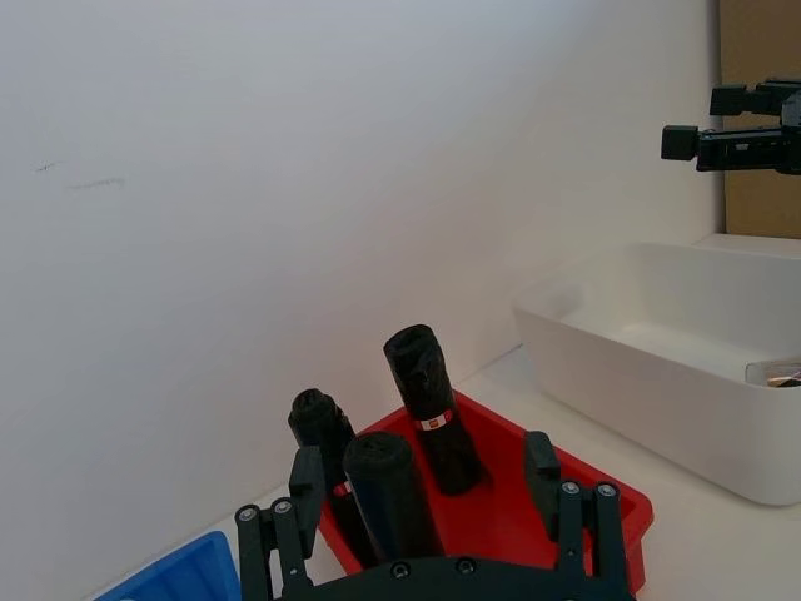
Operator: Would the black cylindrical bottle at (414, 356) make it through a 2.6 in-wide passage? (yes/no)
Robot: yes
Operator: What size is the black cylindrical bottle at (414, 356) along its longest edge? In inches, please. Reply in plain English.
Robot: close to 6.2 in
